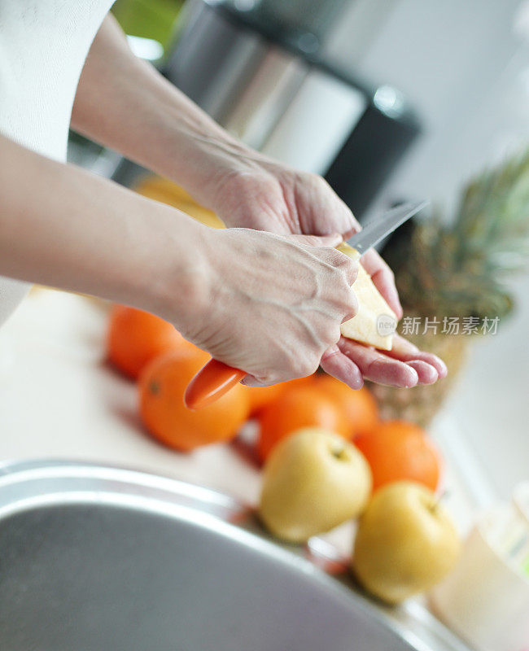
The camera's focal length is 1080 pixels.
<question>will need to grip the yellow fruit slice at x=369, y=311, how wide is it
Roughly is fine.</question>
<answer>3 cm</answer>
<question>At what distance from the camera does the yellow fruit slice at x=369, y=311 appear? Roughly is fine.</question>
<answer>60 cm</answer>
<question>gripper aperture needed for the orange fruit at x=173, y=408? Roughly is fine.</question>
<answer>7 cm</answer>
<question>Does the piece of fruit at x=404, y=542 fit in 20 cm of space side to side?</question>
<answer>yes</answer>
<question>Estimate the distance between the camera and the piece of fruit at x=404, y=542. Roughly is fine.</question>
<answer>72 cm</answer>
